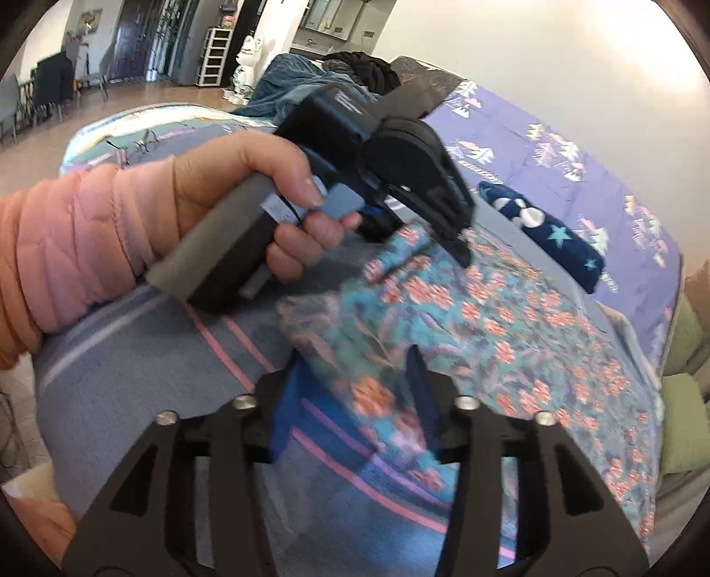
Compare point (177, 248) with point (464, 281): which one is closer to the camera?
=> point (177, 248)
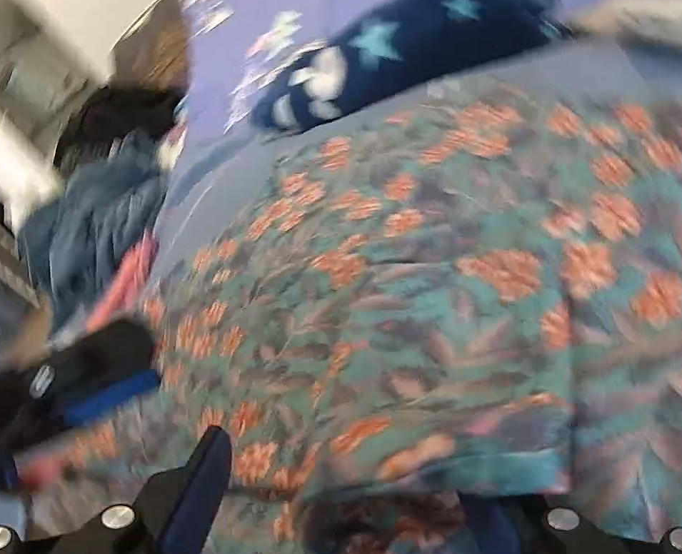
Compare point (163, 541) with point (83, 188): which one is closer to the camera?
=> point (163, 541)
